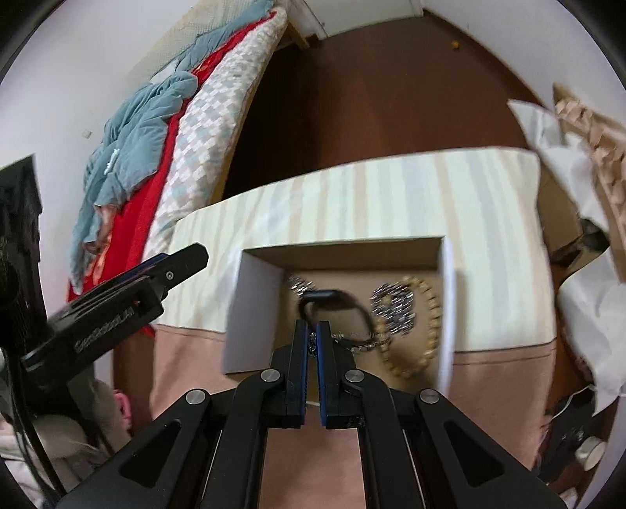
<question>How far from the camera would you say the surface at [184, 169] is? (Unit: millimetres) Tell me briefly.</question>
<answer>The distance from the camera to the surface at [184, 169] is 474 millimetres.</answer>
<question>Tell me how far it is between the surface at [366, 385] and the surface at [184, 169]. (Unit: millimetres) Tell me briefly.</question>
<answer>The surface at [184, 169] lies at a distance from the surface at [366, 385] of about 576 millimetres.</answer>
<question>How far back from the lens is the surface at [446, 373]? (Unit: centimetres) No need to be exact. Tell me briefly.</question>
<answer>The surface at [446, 373] appears at a camera distance of 12 centimetres.</answer>
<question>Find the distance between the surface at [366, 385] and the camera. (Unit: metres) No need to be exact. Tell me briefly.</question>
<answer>The surface at [366, 385] is at a depth of 0.07 metres.</answer>
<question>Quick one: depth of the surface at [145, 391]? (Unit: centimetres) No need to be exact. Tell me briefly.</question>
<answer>The estimated depth of the surface at [145, 391] from the camera is 111 centimetres.</answer>
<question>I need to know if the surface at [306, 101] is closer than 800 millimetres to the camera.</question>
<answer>No.</answer>
